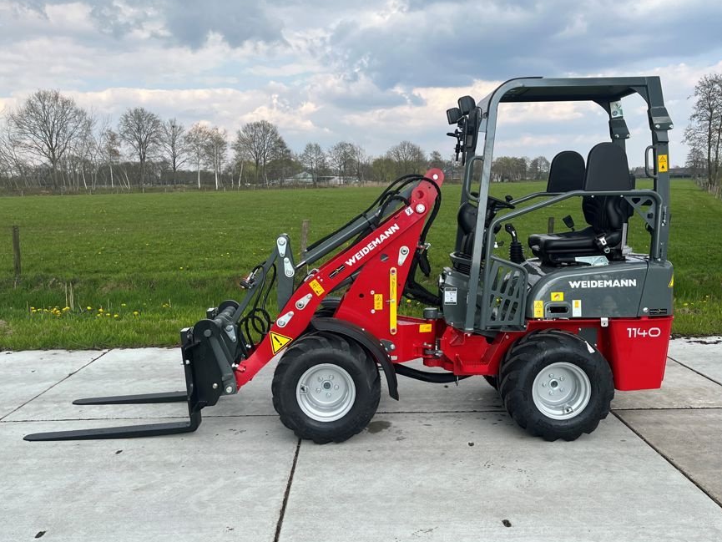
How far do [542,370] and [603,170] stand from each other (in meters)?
1.45

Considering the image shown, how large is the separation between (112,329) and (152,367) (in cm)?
148

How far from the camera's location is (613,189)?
14.1ft

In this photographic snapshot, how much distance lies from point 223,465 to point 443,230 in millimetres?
16058

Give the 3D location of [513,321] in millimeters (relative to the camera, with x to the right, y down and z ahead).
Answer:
(1063, 348, 4327)

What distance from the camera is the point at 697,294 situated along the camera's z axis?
9337mm

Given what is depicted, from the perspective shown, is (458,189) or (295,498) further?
(458,189)

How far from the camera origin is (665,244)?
427 centimetres

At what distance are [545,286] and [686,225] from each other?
1873 centimetres

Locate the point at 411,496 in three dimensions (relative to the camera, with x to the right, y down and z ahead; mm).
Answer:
(284, 1271, 3549)

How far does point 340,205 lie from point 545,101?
30.5m

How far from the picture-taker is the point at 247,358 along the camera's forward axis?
4599 millimetres

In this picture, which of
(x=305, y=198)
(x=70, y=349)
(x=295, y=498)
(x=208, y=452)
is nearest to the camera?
(x=295, y=498)

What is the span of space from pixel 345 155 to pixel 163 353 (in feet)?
236

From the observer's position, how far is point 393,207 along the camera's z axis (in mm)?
4633

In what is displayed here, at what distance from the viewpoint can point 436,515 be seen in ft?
11.0

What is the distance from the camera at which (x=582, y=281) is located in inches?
168

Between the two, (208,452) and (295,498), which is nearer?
(295,498)

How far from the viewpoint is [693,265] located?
12.2m

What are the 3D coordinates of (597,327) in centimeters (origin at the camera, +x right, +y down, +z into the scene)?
(169, 40, 443)

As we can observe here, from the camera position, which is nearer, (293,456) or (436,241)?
(293,456)

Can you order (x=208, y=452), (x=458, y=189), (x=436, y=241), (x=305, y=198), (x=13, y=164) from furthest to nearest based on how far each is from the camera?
(x=13, y=164)
(x=305, y=198)
(x=436, y=241)
(x=458, y=189)
(x=208, y=452)

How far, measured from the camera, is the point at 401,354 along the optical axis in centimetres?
459
